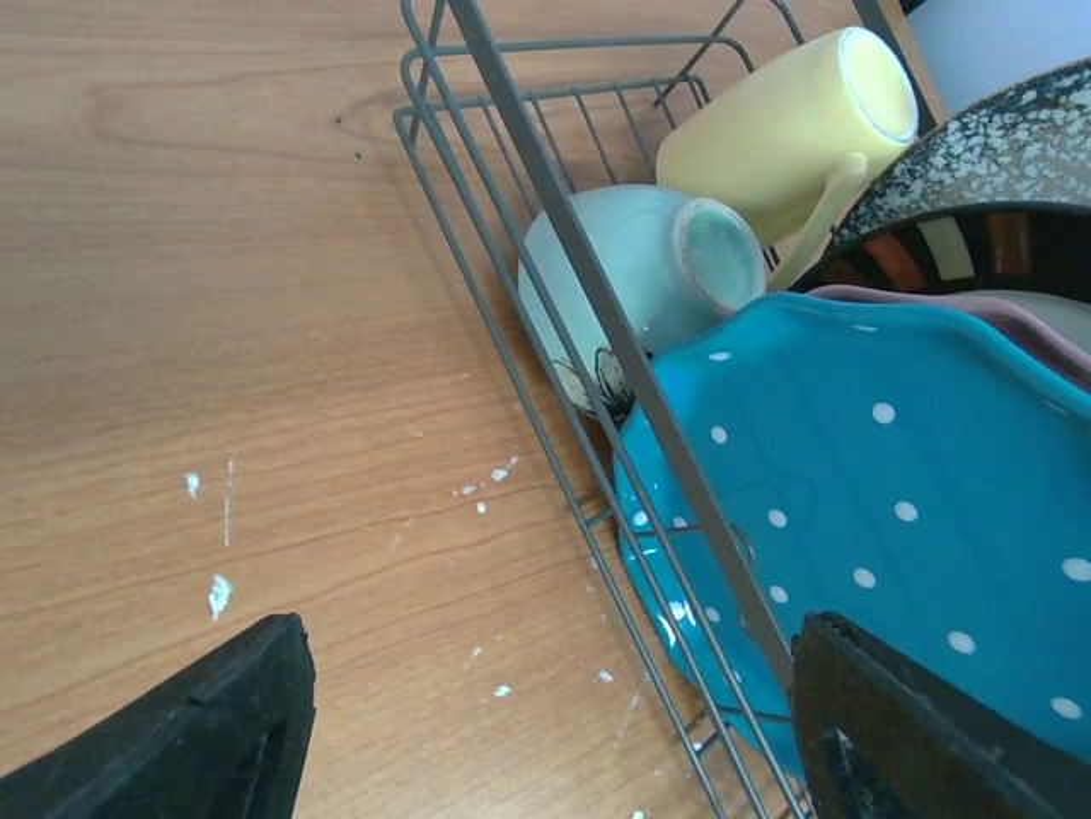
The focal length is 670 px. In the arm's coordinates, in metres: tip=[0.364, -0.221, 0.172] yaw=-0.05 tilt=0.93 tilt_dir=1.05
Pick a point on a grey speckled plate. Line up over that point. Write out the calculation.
Grey speckled plate: at (1016, 145)
Spot straight below the gripper: (303, 660)
Gap right in the image: about 0.224 m
Gap up in the image: about 0.197 m
Image right, in the arm's axes = (cos(yaw), sin(yaw)) = (cos(-0.05), sin(-0.05)) = (0.999, -0.050)
Image up, in the arm's axes = (-sin(yaw), cos(yaw)) = (0.050, 0.999)
Move = gap right * image right + gap up * image up = 0.224 * (0.999, -0.050) + 0.197 * (0.050, 0.999) = (0.234, 0.186) m
Goal = tip + move = (0.364, -0.221) + (0.234, 0.186) = (0.598, -0.035) m
Distance to move = sqrt(0.234^2 + 0.186^2) = 0.299 m
Lined up to begin with (within 0.02 m)? 0.299 >= 0.02, so no
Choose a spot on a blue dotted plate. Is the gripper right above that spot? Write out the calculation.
Blue dotted plate: at (895, 459)
Spot straight below the gripper: (303, 660)
Gap right in the image: about 0.133 m
Gap up in the image: about 0.056 m
Image right, in the arm's axes = (cos(yaw), sin(yaw)) = (cos(-0.05), sin(-0.05)) = (0.999, -0.050)
Image up, in the arm's axes = (-sin(yaw), cos(yaw)) = (0.050, 0.999)
Move = gap right * image right + gap up * image up = 0.133 * (0.999, -0.050) + 0.056 * (0.050, 0.999) = (0.136, 0.049) m
Goal = tip + move = (0.364, -0.221) + (0.136, 0.049) = (0.500, -0.172) m
Distance to move = sqrt(0.136^2 + 0.049^2) = 0.145 m
Lined up (within 0.02 m)? 0.145 >= 0.02, so no
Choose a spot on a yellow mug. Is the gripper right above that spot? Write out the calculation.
Yellow mug: at (793, 140)
Spot straight below the gripper: (303, 660)
Gap right in the image: about 0.159 m
Gap up in the image: about 0.213 m
Image right, in the arm's axes = (cos(yaw), sin(yaw)) = (cos(-0.05), sin(-0.05)) = (0.999, -0.050)
Image up, in the arm's axes = (-sin(yaw), cos(yaw)) = (0.050, 0.999)
Move = gap right * image right + gap up * image up = 0.159 * (0.999, -0.050) + 0.213 * (0.050, 0.999) = (0.169, 0.205) m
Goal = tip + move = (0.364, -0.221) + (0.169, 0.205) = (0.533, -0.016) m
Distance to move = sqrt(0.169^2 + 0.205^2) = 0.266 m
Lined up (within 0.02 m)? 0.266 >= 0.02, so no
